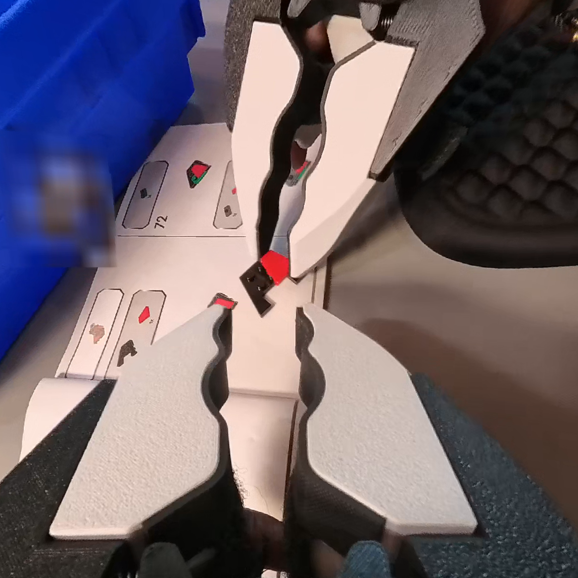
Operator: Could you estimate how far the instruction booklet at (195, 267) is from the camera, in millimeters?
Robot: 212mm
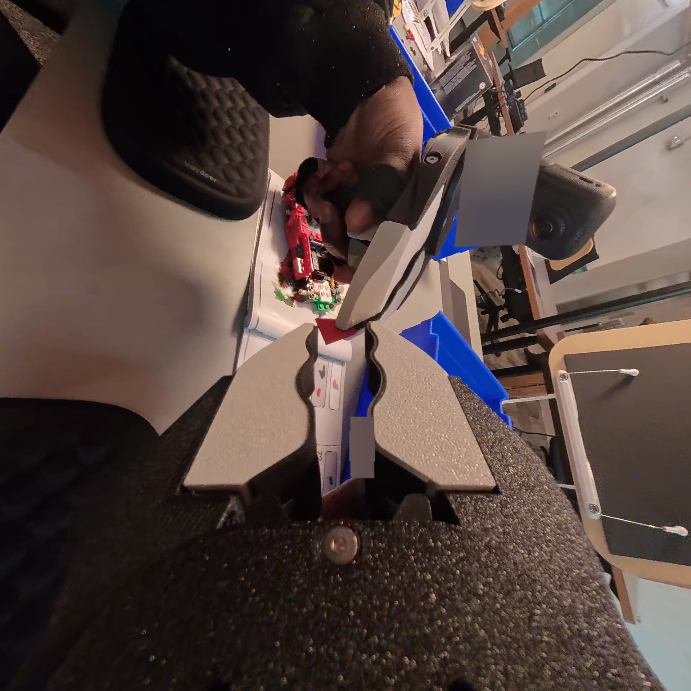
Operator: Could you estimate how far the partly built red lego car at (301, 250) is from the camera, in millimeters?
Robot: 292mm
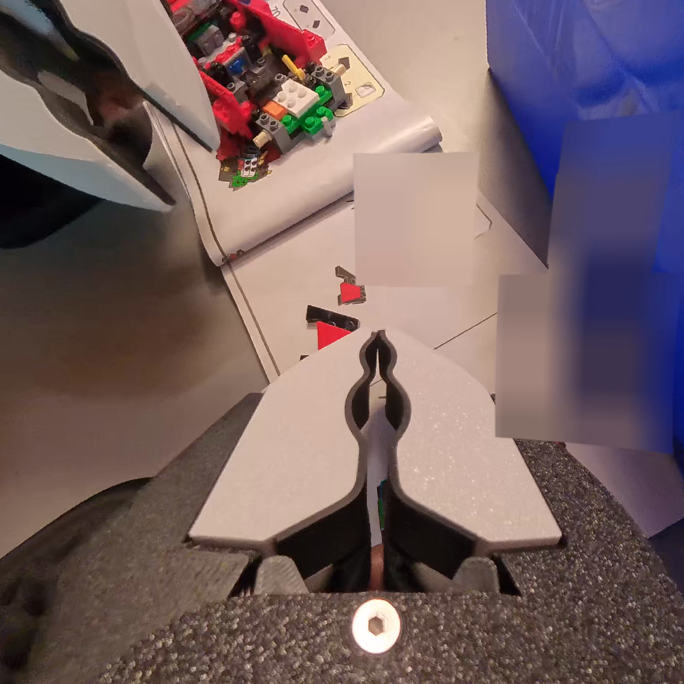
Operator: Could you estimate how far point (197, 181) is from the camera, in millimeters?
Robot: 231mm
